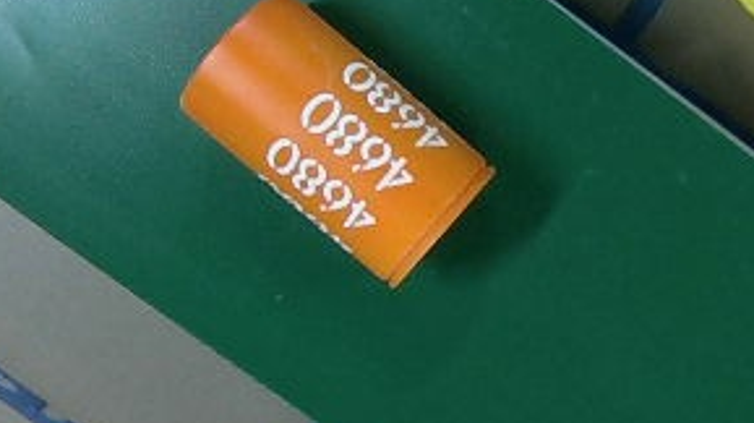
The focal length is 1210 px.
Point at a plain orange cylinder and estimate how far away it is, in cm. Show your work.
Pixel: (285, 92)
Edge pixels: (222, 37), (445, 230)
Apparent size = √((445 − 222)² + (230 − 37)²) = 295 px
Physical size ≈ 8.3 cm
Depth = focal length × physical size / apparent size = 1210 × 8.3 / 295 = 34.0 cm
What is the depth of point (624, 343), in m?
0.380
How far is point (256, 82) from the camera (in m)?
0.339
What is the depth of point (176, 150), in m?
0.376
